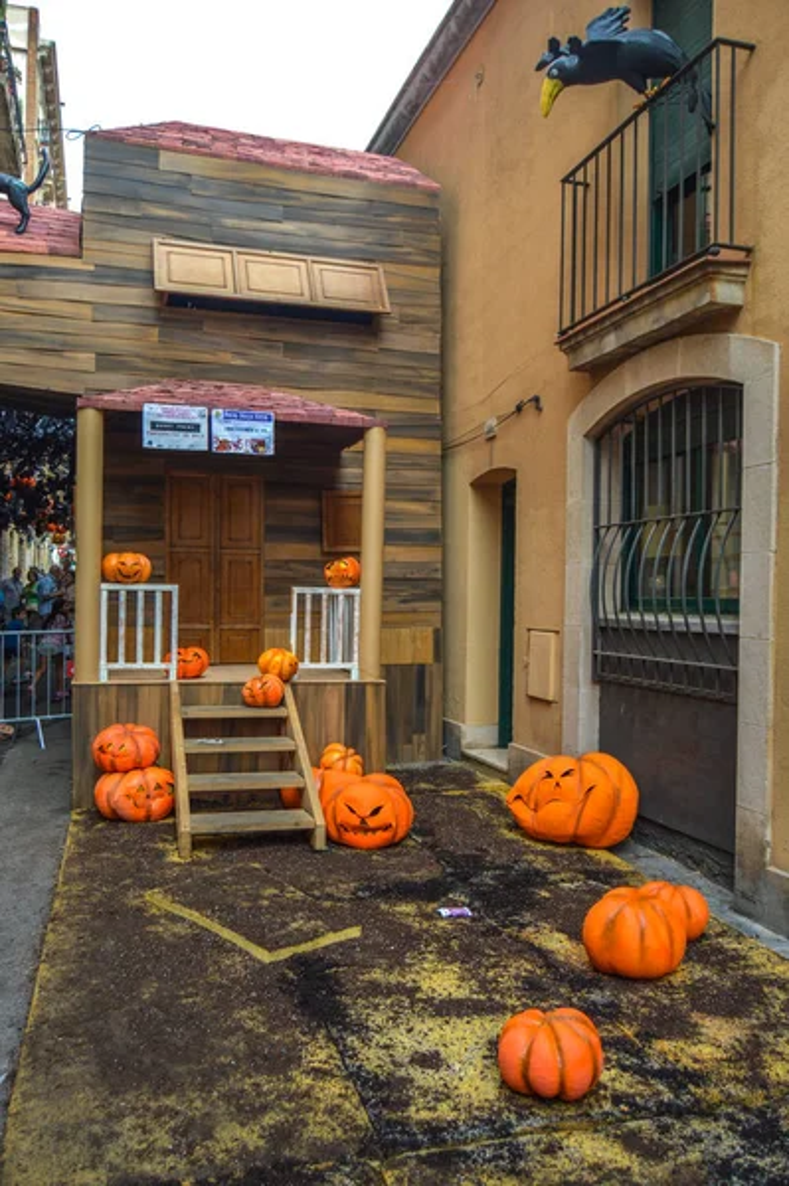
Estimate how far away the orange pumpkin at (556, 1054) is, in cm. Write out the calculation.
Edges: (496, 1054), (603, 1054)
Physical size ~ 33.5 cm
Apparent size = 603 - 496 = 107 px
Focal length ~ 920 px
Distance = focal length * physical size / apparent size = 920 * 33.5 / 107 = 288.0 cm
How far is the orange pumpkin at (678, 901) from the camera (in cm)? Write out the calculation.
Edges: (649, 881), (701, 936)
Physical size ~ 35.4 cm
Apparent size = sqrt((701 - 649)**2 + (936 - 881)**2) = 76 px
Distance = focal length * physical size / apparent size = 920 * 35.4 / 76 = 428.5 cm
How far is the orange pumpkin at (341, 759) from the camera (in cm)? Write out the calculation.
Edges: (318, 760), (362, 760)
Physical size ~ 33.6 cm
Apparent size = 362 - 318 = 44 px
Distance = focal length * physical size / apparent size = 920 * 33.6 / 44 = 702.5 cm
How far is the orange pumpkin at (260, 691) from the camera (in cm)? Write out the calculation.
Edges: (241, 692), (284, 691)
Physical size ~ 33.7 cm
Apparent size = sqrt((284 - 241)**2 + (692 - 691)**2) = 43 px
Distance = focal length * physical size / apparent size = 920 * 33.7 / 43 = 721.0 cm
